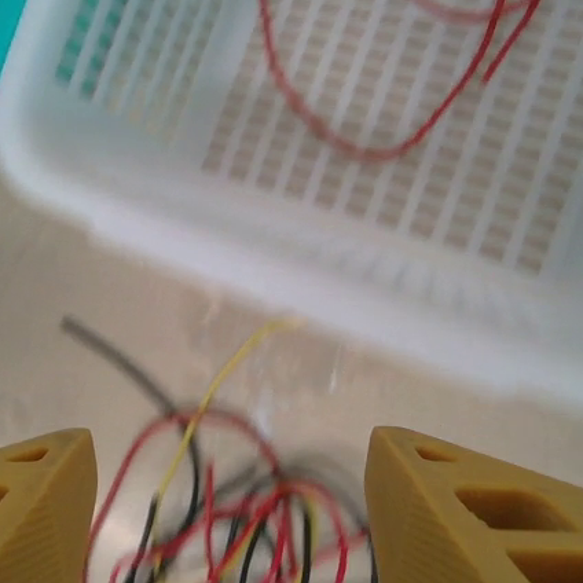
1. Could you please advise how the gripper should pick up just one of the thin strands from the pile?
Pinch a free end and lift slowly
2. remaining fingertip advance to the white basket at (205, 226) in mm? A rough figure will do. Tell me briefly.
Roughly 97 mm.
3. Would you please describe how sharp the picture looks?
Rather blurry and soft
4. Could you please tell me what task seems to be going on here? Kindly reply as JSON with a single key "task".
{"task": "picking up wires and placing them in a container"}
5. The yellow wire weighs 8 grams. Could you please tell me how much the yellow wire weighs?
8 grams
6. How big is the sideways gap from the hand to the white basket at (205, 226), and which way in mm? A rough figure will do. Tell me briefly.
Around 9 mm to the left.
